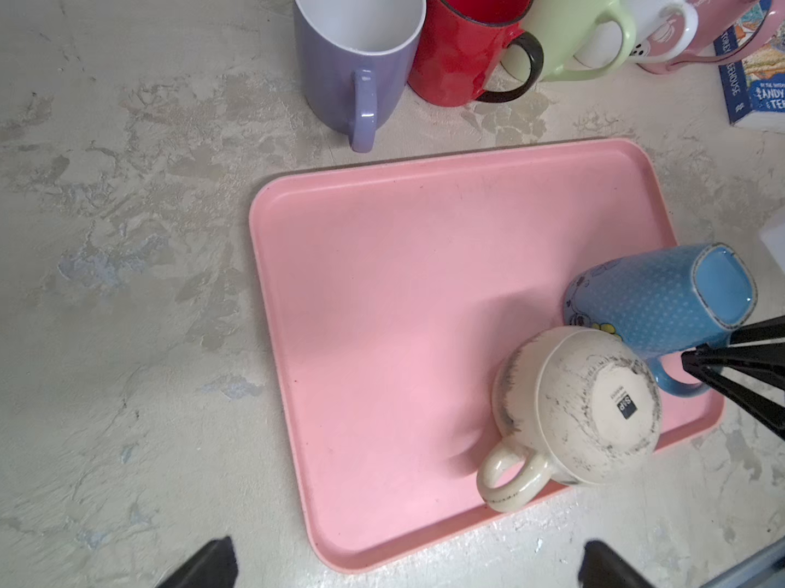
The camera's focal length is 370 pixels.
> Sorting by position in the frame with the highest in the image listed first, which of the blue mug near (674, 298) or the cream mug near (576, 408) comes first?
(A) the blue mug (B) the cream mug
(A) the blue mug
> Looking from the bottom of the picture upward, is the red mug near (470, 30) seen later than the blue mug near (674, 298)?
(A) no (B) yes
(B) yes
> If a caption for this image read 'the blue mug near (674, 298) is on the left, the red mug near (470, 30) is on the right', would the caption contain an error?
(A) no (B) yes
(B) yes
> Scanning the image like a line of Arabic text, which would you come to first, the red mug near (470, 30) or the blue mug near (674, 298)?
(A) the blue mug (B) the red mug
(A) the blue mug
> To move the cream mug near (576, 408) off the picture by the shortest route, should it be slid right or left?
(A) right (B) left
(A) right
